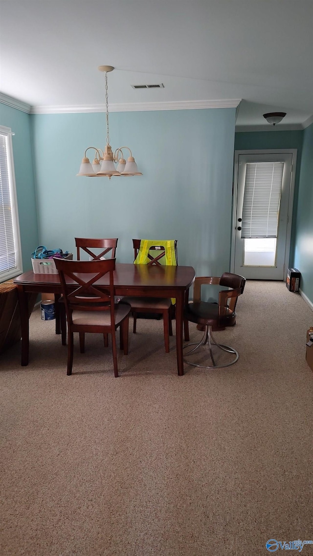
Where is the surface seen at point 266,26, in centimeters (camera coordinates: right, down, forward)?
(68, -155, 237)

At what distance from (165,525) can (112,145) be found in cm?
405

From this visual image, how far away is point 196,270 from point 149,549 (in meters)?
3.43

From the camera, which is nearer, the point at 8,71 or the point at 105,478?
the point at 105,478

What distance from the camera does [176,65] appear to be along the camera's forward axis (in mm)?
3068

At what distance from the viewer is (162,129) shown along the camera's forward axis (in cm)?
451

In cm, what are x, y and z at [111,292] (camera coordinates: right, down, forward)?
(-34, 11, 289)

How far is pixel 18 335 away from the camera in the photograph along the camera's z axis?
12.1ft

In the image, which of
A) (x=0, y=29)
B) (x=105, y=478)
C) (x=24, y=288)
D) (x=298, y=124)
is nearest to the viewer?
(x=105, y=478)

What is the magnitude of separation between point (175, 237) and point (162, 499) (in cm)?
328

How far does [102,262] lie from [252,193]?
4173 millimetres

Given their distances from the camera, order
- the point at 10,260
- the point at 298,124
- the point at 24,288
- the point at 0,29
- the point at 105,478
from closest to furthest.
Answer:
the point at 105,478 < the point at 0,29 < the point at 24,288 < the point at 10,260 < the point at 298,124

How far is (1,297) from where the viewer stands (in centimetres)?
312

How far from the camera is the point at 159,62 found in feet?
9.81

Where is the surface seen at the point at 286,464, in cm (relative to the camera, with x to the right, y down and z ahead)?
(71, 101, 209)

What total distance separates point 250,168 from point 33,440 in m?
5.26

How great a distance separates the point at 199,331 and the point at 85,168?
2035 mm

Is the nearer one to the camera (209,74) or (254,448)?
(254,448)

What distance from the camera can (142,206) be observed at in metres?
4.72

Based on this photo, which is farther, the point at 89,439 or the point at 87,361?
the point at 87,361

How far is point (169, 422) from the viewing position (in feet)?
8.12

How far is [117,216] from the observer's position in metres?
4.79

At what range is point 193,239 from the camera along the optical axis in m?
4.69
